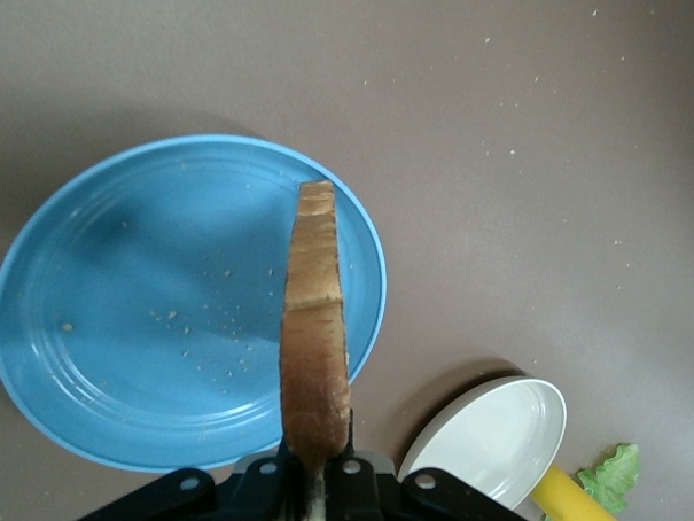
Looking from the camera, how much further away is point (157,32) than the bread slice located at (316,331)? Use metres. Digits only.
0.085
Camera-to-point (235,421) range? Use metres. Digits only.
0.283
Say the depth of point (677,144). Use metres. Digits only.
0.398
Quick one: point (305,484) or point (452,284), which is farther out from the camera?
point (452,284)
depth from camera for point (667,351)
Use metres. Digits only.
0.553
Please tell me the depth of point (593,140) as seen from the camera. Use metres. Digits only.
0.349
Judging from the image, how far is point (593,140) from point (677,144)? Use metres. Digits only.
0.116
